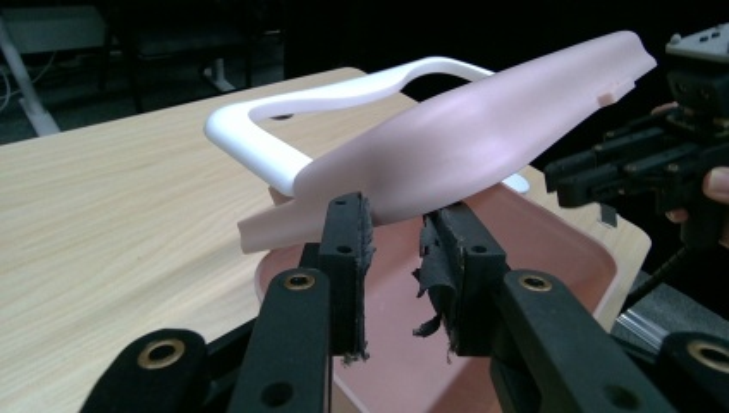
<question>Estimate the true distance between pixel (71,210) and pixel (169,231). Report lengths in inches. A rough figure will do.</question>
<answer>roughly 4 inches</answer>
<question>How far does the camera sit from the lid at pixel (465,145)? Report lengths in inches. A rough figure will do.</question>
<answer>Around 4 inches.</answer>
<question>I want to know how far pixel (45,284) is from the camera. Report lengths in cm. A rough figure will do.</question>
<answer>The depth is 31 centimeters.</answer>
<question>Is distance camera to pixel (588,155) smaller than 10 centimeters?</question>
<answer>Nope</answer>
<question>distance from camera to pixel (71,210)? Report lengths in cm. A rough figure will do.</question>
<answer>Close to 37 centimeters.</answer>
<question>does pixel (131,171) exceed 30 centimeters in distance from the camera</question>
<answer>Yep</answer>
